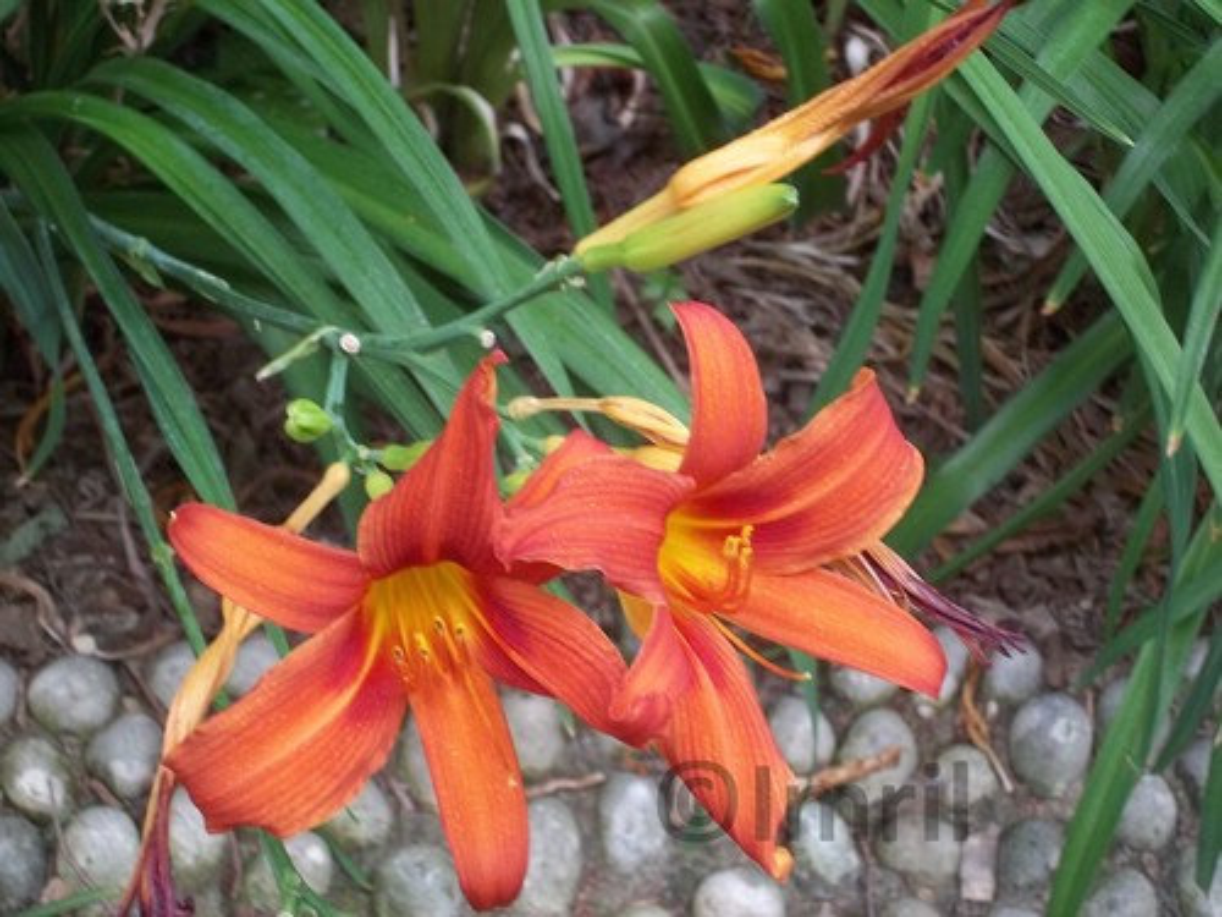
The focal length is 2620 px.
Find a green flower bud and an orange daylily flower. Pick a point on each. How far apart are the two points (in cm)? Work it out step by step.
Green flower bud: pixel (695, 228), depth ≈ 51.4 cm
Orange daylily flower: pixel (739, 563), depth ≈ 50.9 cm
Difference across the image ≈ 6.6 cm
Depth difference = 51.4 − 50.9 = 0.5 cm
Distance = √(difference across the image² + depth difference²) = √(6.6² + 0.5²) = 6.6 cm
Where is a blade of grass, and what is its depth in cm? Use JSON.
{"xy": [123, 448], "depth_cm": 62.2}
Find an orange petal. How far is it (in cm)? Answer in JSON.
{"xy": [729, 749], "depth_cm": 49.4}
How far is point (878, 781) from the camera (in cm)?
80.6
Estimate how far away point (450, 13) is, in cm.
81.4
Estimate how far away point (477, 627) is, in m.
0.52
